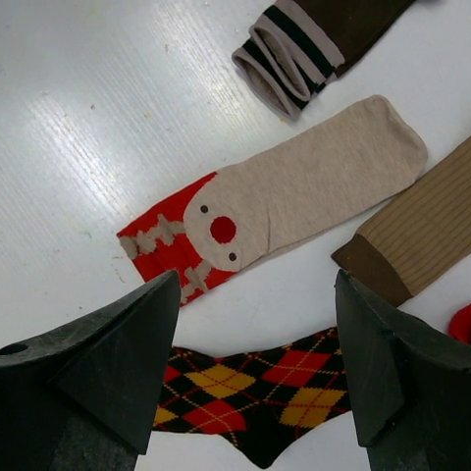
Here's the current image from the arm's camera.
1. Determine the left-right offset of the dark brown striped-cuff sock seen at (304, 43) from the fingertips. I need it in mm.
right by 30 millimeters
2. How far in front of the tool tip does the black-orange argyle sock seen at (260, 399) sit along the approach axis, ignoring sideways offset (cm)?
2.0 centimeters
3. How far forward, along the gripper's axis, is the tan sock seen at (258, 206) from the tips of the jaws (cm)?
13.3 centimeters
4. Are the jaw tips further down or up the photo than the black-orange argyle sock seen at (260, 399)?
up
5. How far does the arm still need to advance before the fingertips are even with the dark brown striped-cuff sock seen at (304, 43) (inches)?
8.7 inches
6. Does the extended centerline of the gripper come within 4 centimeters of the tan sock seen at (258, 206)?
nope
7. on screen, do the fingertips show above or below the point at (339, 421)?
above
